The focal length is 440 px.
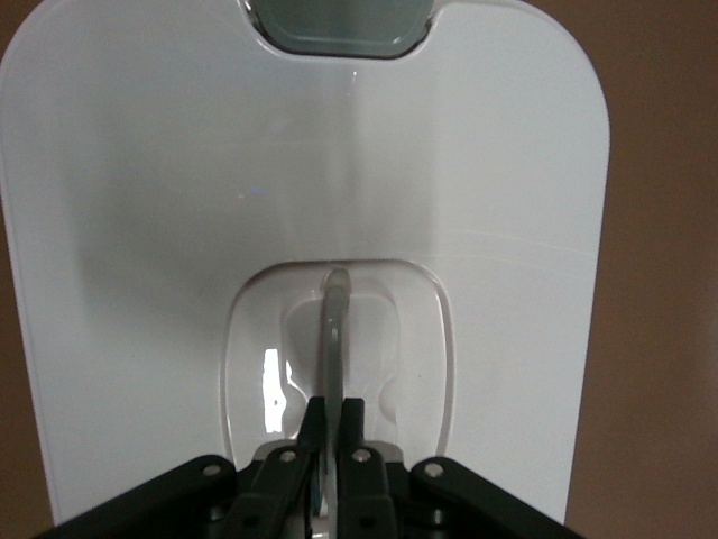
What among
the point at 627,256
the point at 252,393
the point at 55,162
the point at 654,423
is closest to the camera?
the point at 55,162

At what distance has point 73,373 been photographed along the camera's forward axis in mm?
161

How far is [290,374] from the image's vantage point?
7.00 inches

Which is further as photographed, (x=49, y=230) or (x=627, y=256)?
(x=627, y=256)

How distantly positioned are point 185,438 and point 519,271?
154 mm

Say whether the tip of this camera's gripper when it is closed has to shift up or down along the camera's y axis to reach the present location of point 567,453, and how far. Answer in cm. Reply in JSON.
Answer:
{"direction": "down", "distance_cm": 2.5}

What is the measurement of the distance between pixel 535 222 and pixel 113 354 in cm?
17.5

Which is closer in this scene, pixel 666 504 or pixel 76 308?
pixel 76 308

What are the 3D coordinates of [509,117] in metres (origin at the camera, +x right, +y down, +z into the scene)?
(0.058, -0.062, 0.170)

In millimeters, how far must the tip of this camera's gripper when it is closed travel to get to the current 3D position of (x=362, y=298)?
55

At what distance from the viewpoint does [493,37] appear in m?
0.161

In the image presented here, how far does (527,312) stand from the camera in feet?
0.624

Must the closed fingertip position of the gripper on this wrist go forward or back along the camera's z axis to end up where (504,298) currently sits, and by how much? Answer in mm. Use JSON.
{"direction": "forward", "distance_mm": 23}

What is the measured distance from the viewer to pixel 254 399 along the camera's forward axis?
0.178 meters

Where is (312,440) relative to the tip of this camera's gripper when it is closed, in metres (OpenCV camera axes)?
(-0.005, -0.012, -0.034)

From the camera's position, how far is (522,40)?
0.163m

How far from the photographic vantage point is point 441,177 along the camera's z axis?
0.171 metres

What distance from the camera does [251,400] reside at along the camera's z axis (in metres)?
0.178

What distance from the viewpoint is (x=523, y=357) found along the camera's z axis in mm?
195

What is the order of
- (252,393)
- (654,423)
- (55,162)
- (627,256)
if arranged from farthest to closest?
(654,423) > (627,256) > (252,393) > (55,162)

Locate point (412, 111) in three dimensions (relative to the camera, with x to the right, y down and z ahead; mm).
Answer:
(19, -61, 162)

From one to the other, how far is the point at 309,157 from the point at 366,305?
6.2 cm

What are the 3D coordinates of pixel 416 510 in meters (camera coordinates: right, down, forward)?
(0.014, 0.059, 0.108)

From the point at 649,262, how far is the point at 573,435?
26.5 cm

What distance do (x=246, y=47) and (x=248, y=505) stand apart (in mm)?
140

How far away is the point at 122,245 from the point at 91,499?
0.104 meters
